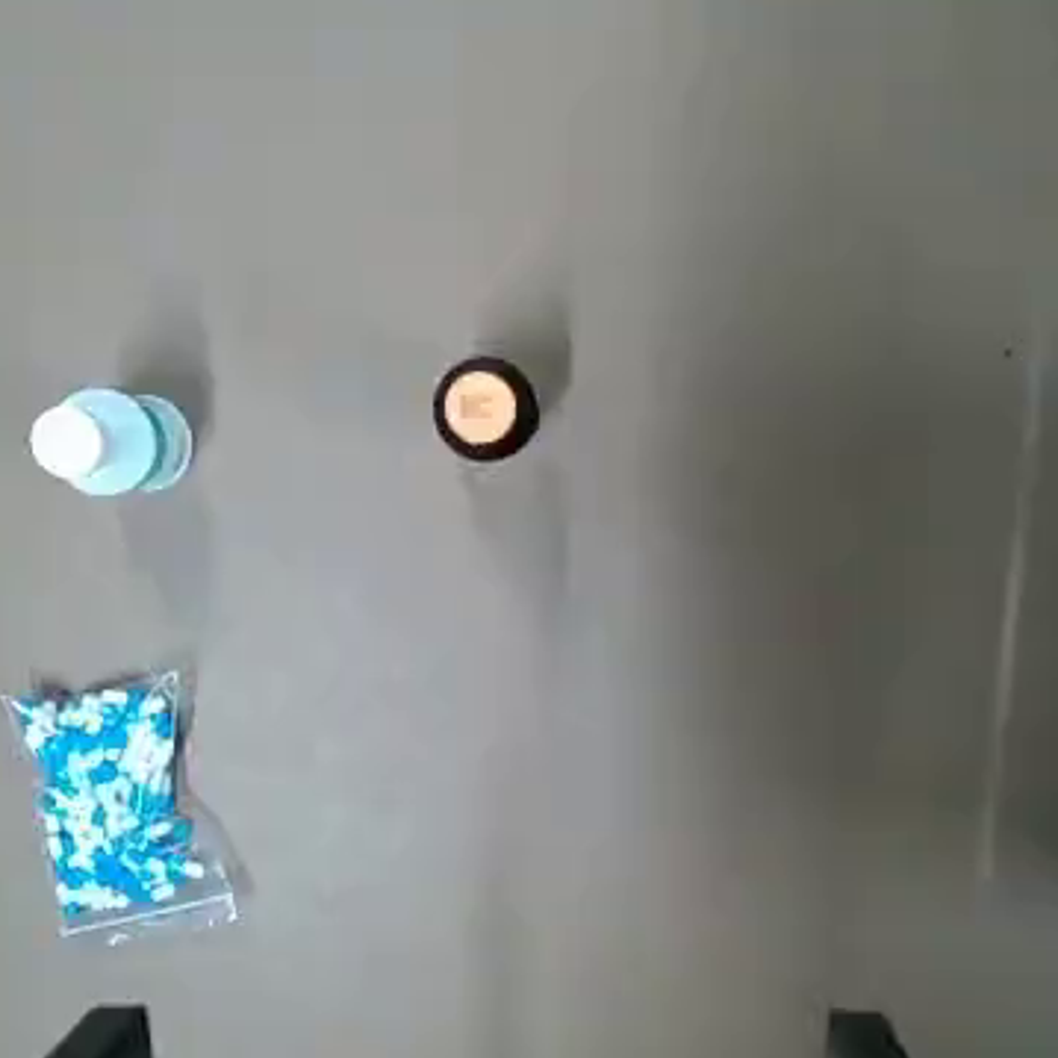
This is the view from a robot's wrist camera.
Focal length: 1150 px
Side to side, the width of the white bottle at (110,443) is about four centimetres.
Looking at the white bottle at (110,443) and the pill bag at (134,864), the one further back is the pill bag.
The white bottle at (110,443) lies at a distance from the pill bag at (134,864) of about twenty-three centimetres.
